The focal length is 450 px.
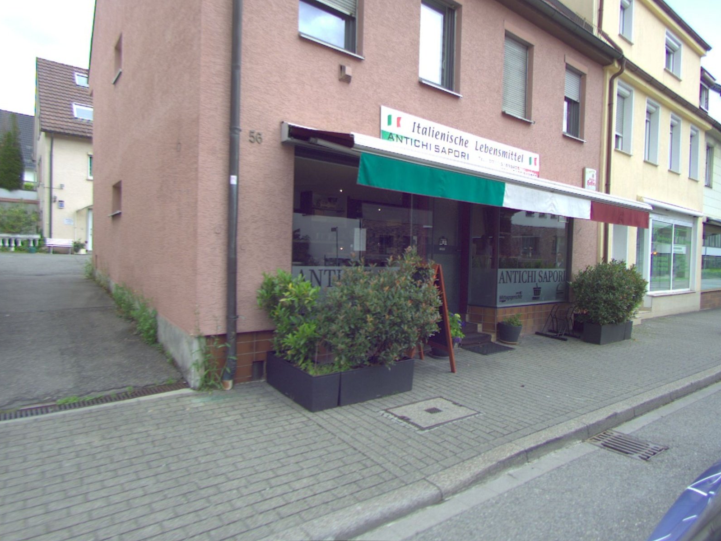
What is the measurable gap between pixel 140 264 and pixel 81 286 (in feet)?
12.1

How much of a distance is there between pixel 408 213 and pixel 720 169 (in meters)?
14.6

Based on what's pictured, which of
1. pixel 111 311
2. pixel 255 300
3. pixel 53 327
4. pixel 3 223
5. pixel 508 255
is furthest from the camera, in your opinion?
pixel 3 223

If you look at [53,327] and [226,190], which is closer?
[226,190]

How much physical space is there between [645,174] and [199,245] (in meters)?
11.3

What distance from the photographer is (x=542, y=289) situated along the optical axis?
8885 mm

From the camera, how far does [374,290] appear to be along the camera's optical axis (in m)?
4.38

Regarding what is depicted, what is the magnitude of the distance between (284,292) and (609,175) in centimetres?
856

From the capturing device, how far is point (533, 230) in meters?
11.2

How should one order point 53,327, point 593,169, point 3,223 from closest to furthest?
point 53,327 → point 593,169 → point 3,223

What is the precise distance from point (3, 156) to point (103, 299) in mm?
27112

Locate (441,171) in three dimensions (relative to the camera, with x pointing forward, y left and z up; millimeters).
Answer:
(4781, -850, 1008)

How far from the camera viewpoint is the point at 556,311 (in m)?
9.00

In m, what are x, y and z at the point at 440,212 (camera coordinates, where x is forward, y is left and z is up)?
(7.96, -1.40, 0.98)

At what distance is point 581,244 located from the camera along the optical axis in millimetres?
9613

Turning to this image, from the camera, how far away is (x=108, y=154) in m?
8.74

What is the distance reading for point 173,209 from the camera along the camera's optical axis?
517 cm

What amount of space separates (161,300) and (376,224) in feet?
34.2

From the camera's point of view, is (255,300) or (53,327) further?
(53,327)

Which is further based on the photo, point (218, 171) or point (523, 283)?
point (523, 283)

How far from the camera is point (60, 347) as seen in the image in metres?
5.23

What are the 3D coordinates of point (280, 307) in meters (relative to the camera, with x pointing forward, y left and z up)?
(4.64, 0.84, -0.37)

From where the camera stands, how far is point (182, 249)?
490cm
